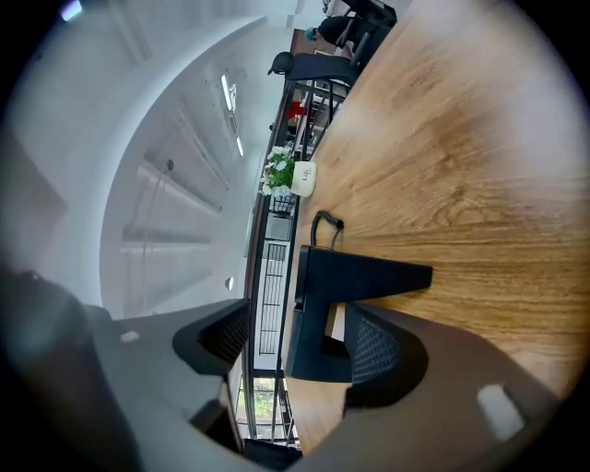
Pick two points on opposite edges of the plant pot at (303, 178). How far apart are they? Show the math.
Real size ≈ 12.2 cm
Opposite edges: (301, 196), (306, 161)
Apparent size = √((306 − 301)² + (196 − 161)²) = 35 px
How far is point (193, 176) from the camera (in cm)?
287.6
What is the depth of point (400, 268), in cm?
8.8
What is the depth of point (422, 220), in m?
0.096
